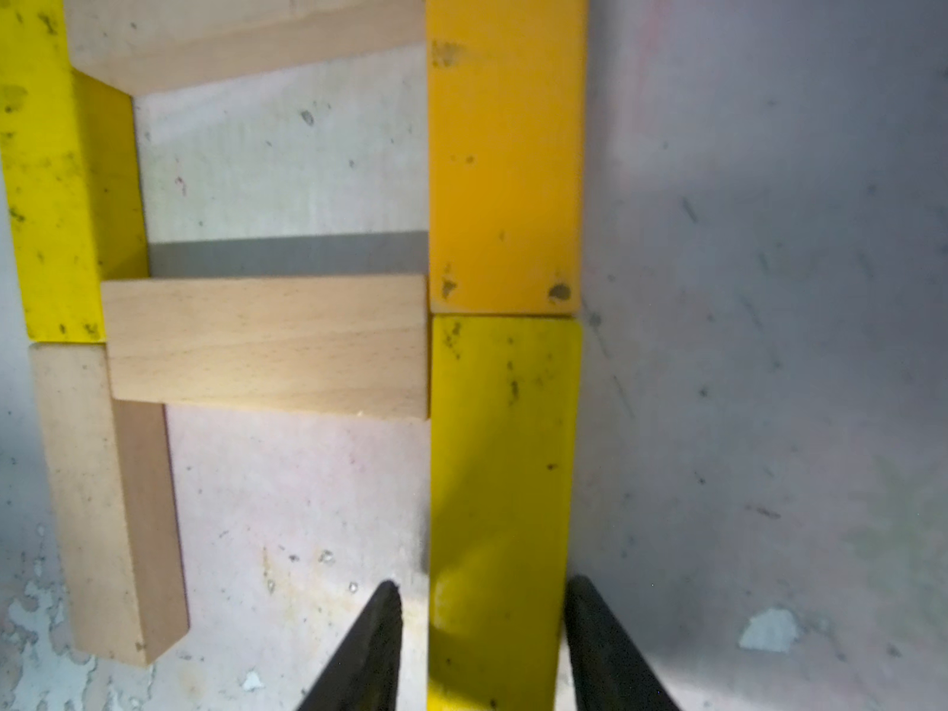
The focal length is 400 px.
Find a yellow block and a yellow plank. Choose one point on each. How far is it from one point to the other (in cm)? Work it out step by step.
Yellow block: at (506, 364), depth: about 7.6 cm
Yellow plank: at (506, 48), depth: about 7.1 cm
Difference across the image: about 5.2 cm
Depth difference = 7.6 - 7.1 = 0.5 cm
Distance = sqrt(difference across the image^2 + depth difference^2) = sqrt(5.2^2 + 0.5^2) = 5.2 cm
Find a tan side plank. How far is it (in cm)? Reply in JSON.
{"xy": [316, 344], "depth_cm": 9.0}
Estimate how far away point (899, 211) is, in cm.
7.3
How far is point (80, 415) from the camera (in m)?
0.11
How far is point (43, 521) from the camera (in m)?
0.15
